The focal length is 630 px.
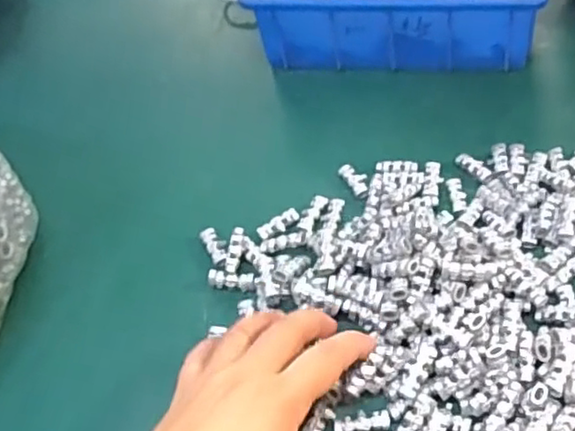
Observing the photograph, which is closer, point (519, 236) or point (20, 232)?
point (519, 236)

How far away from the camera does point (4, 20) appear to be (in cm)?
67.0

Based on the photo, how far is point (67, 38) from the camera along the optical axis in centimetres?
63.7

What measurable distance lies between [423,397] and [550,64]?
33.7cm

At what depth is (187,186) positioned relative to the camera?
1.597 feet

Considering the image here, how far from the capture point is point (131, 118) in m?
0.539

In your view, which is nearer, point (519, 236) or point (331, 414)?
point (331, 414)

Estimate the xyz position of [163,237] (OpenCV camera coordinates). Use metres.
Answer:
(-0.082, 0.016, 0.461)

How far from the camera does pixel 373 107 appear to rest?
51.7 centimetres

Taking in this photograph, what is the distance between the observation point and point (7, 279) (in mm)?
425

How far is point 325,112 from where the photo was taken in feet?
1.694

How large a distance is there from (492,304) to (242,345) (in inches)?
5.62

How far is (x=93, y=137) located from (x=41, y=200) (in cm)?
6.9

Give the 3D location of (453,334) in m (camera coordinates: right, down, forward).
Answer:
(0.093, 0.066, 0.338)

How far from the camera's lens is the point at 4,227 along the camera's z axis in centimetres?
43.2

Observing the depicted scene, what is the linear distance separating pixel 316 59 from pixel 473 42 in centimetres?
13.2

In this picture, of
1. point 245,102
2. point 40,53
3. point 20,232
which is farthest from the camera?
point 40,53

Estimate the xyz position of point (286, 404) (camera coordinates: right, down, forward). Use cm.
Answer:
(0.1, 8.9, 30.3)

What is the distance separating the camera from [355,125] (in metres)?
0.505

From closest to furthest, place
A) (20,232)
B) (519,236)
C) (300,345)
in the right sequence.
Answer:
(300,345) → (519,236) → (20,232)

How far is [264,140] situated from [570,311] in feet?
0.874

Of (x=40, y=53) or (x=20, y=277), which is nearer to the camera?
(x=20, y=277)

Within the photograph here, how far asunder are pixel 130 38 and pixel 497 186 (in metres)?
0.378
